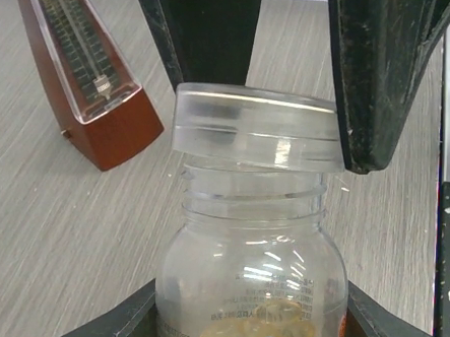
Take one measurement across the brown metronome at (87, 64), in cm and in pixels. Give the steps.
Physical size ≈ 8.9 cm
Edge pixels: (45, 88), (116, 48)
Apparent size = √((116 - 45)² + (88 - 48)²) = 81 px
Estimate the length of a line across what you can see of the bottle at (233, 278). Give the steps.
Physical size ≈ 4.6 cm
Edge pixels: (156, 278), (345, 278)
Apparent size = 345 - 156 = 189 px
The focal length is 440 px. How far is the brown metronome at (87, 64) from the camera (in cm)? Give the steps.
Depth = focal length × physical size / apparent size = 440 × 8.9 / 81 = 48.3 cm
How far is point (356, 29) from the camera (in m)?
0.077
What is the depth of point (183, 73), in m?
0.107
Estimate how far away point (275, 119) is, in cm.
8.8
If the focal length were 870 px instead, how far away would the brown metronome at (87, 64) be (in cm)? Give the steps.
Depth = focal length × physical size / apparent size = 870 × 8.9 / 81 = 95.6 cm
